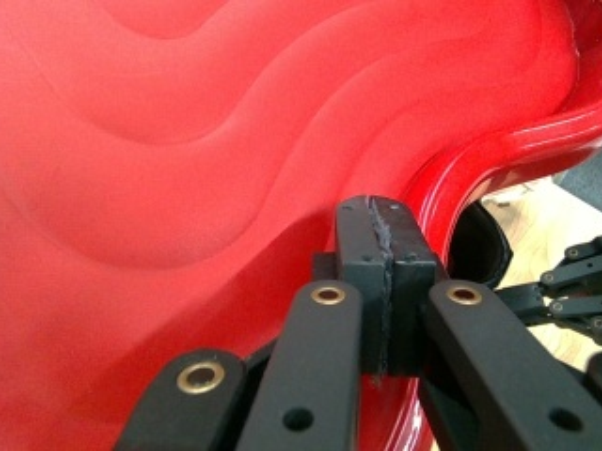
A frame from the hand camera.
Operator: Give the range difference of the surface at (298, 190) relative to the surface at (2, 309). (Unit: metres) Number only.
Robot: 0.030
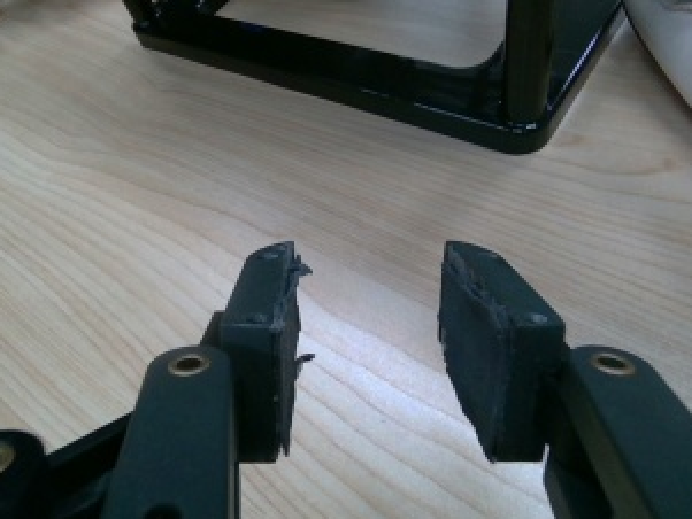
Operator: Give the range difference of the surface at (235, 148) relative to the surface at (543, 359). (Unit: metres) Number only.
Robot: 0.175
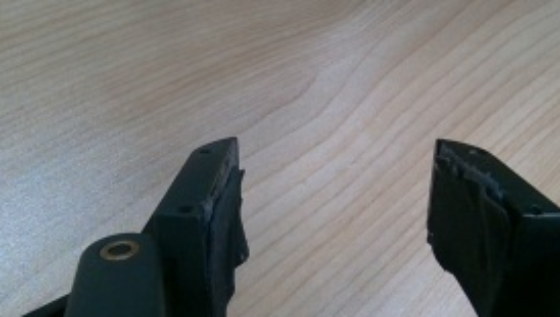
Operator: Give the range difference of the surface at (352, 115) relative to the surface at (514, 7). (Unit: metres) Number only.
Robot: -0.050
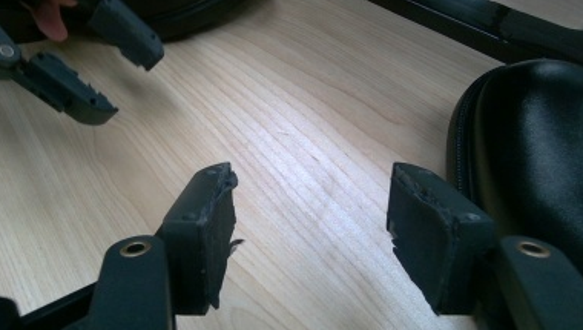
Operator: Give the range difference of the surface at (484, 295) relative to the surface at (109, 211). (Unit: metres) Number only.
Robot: -0.118
